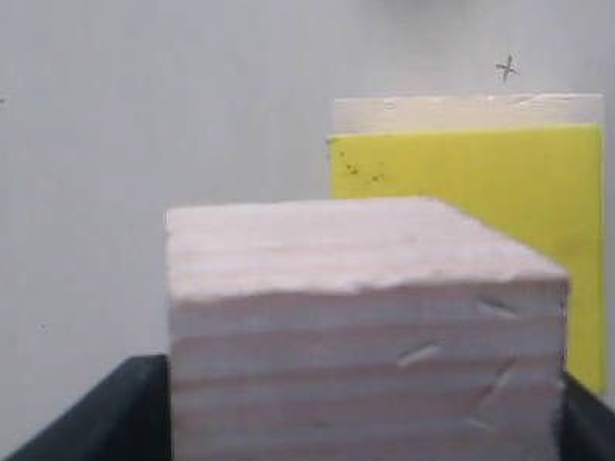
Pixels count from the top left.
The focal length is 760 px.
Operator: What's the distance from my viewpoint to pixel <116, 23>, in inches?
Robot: Looks like 13.0 inches.
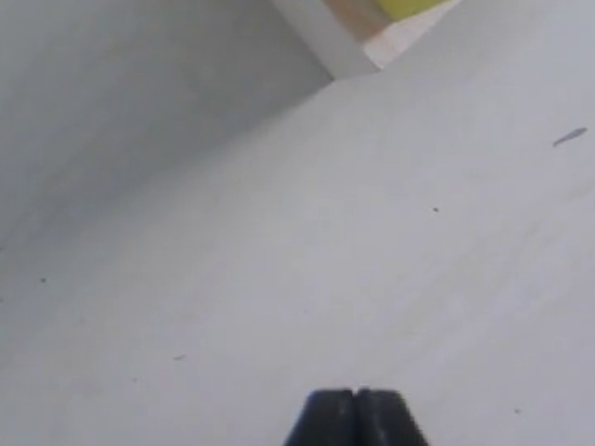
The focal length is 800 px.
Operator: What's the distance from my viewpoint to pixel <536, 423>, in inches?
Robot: Looks like 12.2 inches.
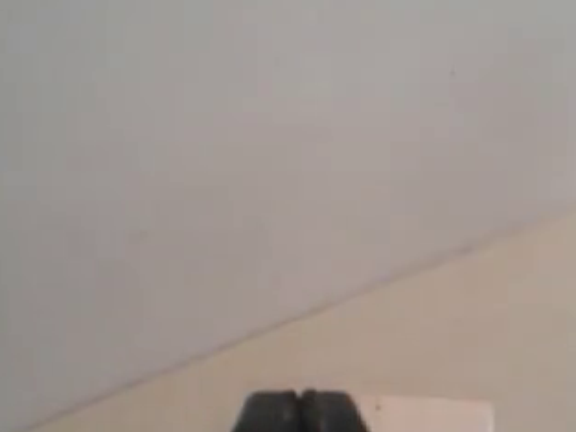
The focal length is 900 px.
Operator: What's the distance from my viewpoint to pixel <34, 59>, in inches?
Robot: Looks like 19.6 inches.
